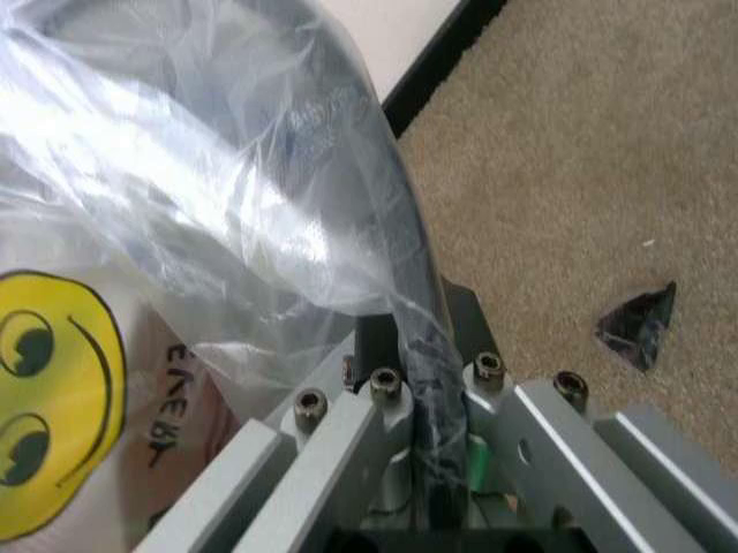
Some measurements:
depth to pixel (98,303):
15.7cm
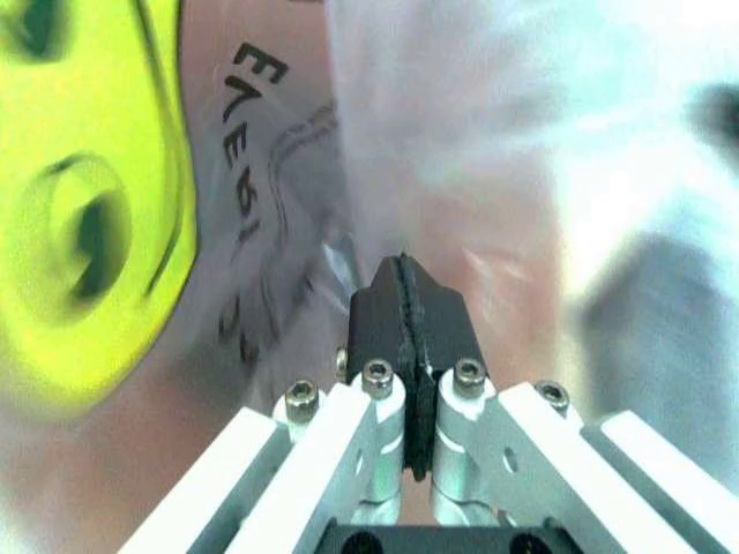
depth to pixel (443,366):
9.6cm
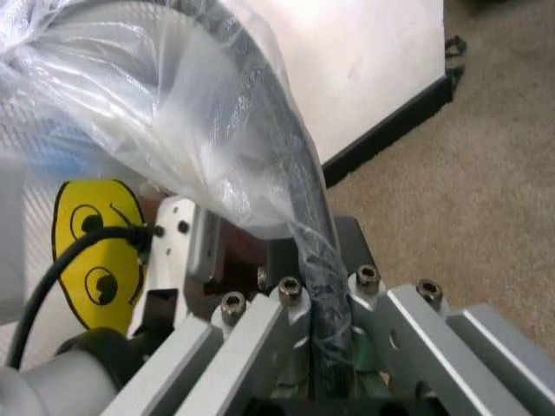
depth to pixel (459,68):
58.5cm
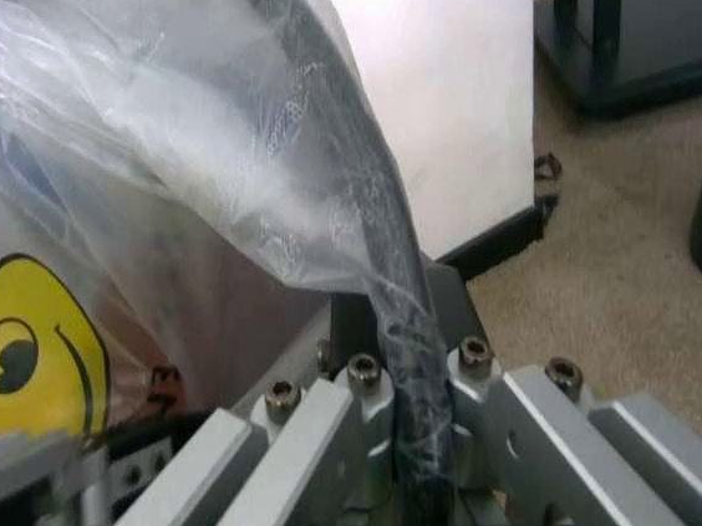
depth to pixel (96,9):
11.4cm
